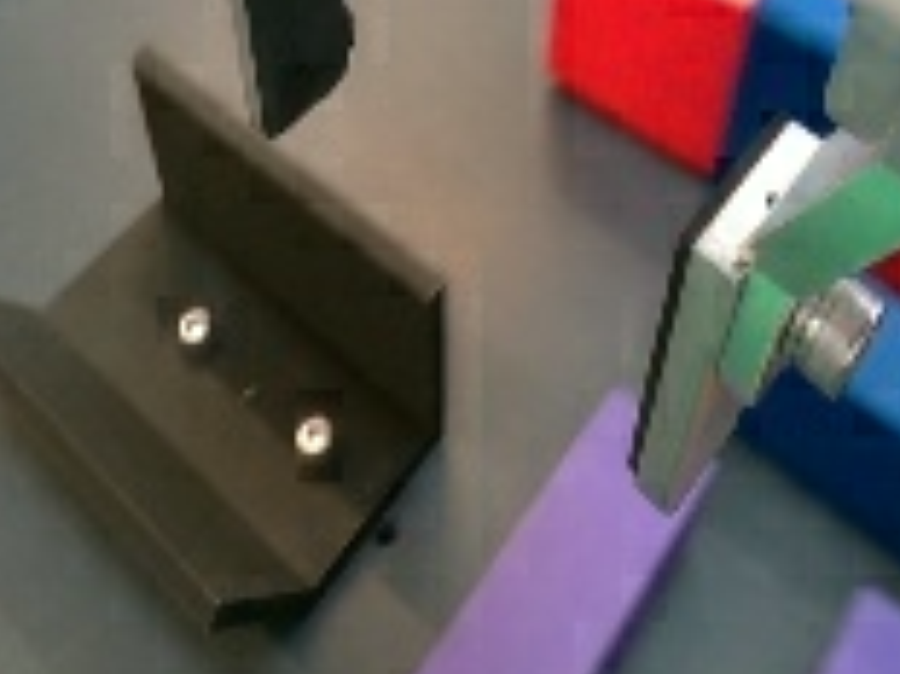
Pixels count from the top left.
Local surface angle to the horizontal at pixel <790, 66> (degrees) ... 88°
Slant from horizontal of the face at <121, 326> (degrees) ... 0°
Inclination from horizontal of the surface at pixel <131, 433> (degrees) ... 51°
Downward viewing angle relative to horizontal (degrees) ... 48°
